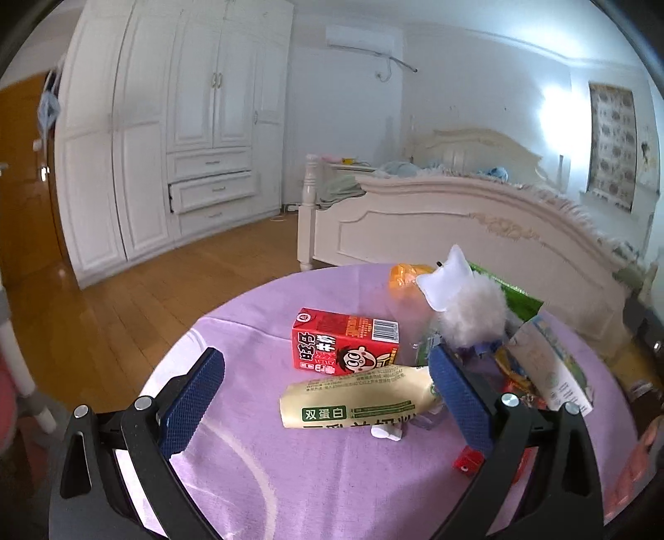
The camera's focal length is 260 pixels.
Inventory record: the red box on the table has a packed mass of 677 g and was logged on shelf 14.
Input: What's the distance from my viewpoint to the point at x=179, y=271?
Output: Estimated at 1.57 m.
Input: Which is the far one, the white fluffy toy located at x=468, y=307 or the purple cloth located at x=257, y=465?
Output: That would be the white fluffy toy.
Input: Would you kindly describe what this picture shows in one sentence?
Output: A two-fingered gripper is positioned over a cloth-covered table holding assorted packages, in a bedroom with a white wardrobe and a pale bed.
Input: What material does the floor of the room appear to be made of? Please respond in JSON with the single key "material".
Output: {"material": "wood"}
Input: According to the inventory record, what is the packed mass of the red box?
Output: 677 g
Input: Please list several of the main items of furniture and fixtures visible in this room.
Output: Bed, wardrobe, table, air conditioner, door
